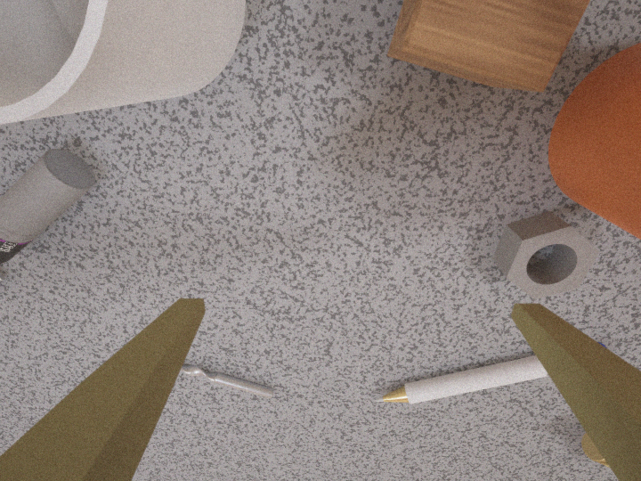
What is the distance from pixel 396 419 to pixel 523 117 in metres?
0.189

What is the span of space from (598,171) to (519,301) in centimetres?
8.3

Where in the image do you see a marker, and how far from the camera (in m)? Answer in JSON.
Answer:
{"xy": [468, 380], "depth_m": 0.191}

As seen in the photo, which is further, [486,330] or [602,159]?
[486,330]

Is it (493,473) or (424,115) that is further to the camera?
(493,473)

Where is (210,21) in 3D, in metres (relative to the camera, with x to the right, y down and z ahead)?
(-0.033, -0.065, 0.102)

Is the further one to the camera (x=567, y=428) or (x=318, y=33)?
(x=567, y=428)

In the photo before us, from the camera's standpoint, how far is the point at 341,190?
0.513 feet

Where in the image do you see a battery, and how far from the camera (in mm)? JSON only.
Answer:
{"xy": [41, 198], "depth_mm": 146}

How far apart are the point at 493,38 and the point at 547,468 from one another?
0.903 ft

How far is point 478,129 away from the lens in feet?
0.461

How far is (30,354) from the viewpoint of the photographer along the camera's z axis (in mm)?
221

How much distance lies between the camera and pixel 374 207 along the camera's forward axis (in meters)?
0.159

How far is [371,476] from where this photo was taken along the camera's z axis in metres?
0.252

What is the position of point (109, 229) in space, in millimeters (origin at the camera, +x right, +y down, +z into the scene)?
(-108, -6, 175)

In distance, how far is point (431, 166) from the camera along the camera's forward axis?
5.85 inches

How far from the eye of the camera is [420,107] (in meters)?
0.139

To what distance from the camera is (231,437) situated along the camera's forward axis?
0.244 meters

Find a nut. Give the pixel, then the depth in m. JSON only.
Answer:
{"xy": [552, 269], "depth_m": 0.157}

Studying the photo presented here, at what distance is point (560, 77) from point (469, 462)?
0.241 metres
